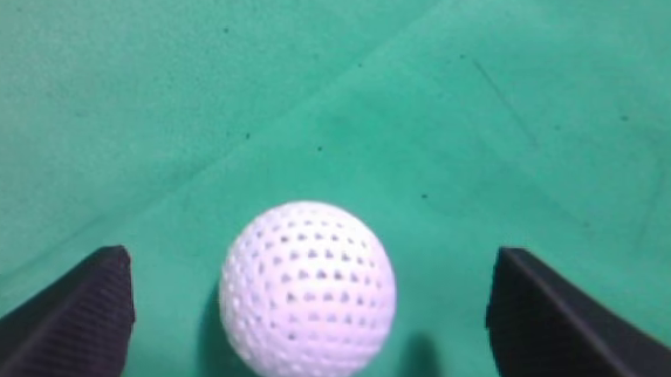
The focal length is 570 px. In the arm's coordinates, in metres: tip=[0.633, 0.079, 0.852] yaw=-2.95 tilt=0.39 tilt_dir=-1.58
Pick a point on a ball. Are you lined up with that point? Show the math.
Ball: at (307, 293)
Where the gripper would land: (316, 290)
Offset right in the image ≈ -0.003 m
Offset up in the image ≈ 0.001 m
Image right, in the arm's axes = (cos(yaw), sin(yaw)) = (cos(-2.95), sin(-2.95)) = (-0.982, -0.190)
Image up, in the arm's axes = (-sin(yaw), cos(yaw)) = (0.190, -0.982)
Move = offset right × image right + offset up × image up = -0.003 × (-0.982, -0.190) + 0.001 × (0.190, -0.982) = (0.003, 0.000) m
New position = tip + move = (0.633, 0.079) + (0.003, 0.000) = (0.636, 0.079) m
Length of the move = √(0.003² + 0.000²) = 0.003 m
Lined up (within 0.02 m)? 0.003 < 0.02, so yes
